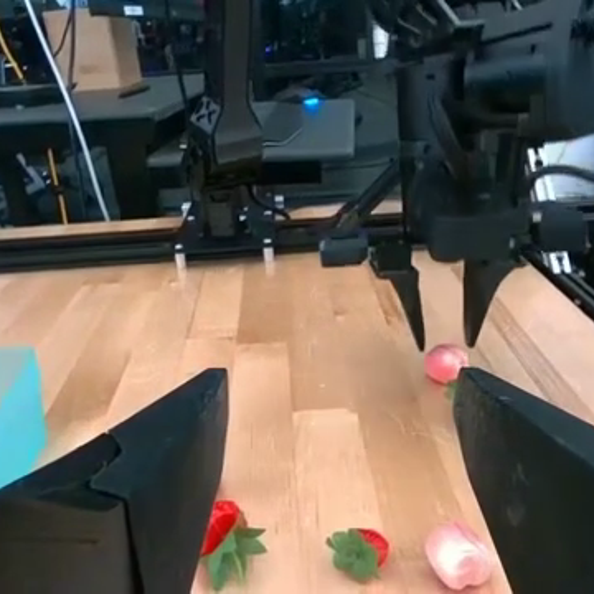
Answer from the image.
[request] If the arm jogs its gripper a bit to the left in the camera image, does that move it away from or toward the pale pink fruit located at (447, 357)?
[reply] away from
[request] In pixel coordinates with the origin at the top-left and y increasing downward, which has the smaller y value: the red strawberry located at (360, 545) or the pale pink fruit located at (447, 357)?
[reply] the pale pink fruit
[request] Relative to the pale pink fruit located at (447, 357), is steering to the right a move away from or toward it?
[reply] toward
